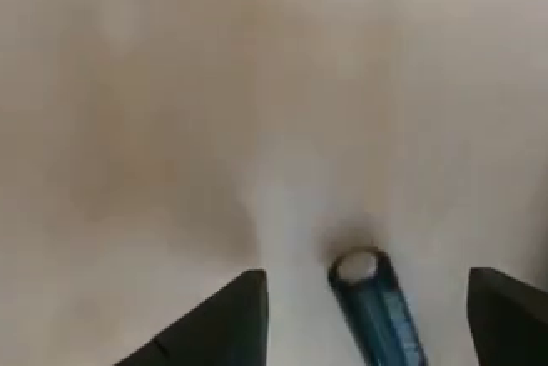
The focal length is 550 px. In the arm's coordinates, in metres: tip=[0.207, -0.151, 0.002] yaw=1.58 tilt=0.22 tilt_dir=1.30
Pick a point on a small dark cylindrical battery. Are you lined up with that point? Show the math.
Small dark cylindrical battery: pixel (365, 283)
Where the gripper would land: (365, 286)
Offset right in the picture ≈ 0.000 m
Offset up in the picture ≈ 0.002 m
Picture right, in the arm's axes = (cos(yaw), sin(yaw)) = (cos(1.58), sin(1.58)) = (-0.009, 1.000)
Picture up, in the arm's axes = (-sin(yaw), cos(yaw)) = (-1.000, -0.009)
Move = offset right × picture right + offset up × picture up = 0.000 × (-0.009, 1.000) + 0.002 × (-1.000, -0.009) = (-0.002, 0.000) m
Goal = tip + move = (0.207, -0.151) + (-0.002, 0.000) = (0.205, -0.151) m
Distance to move = √((-0.002)² + 0.000²) = 0.002 m
Lined up (within 0.02 m)? 0.002 < 0.02, so yes
